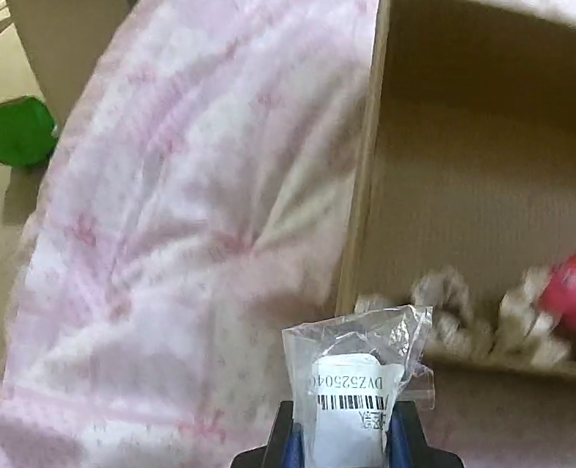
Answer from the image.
Checking: how far is the point at (318,9) from my camera right now (cm)?
Answer:
approx. 46.6 cm
Give an estimate of the distance between the point at (313,249) and the point at (318,9). Give it in cm.
Answer:
approx. 32.0 cm
Between the point at (59,210) and the point at (444,3), which is nearer the lens?
Answer:
the point at (444,3)
What is the direct line distance between the point at (59,210) and the point at (444,3) (cm)?
Answer:
approx. 28.4 cm
From where the camera stands, is the point at (313,249) or the point at (239,7) closer?
Answer:
the point at (313,249)
whether the point at (282,450) is farther from the viewer than the point at (106,266)
Answer:
no
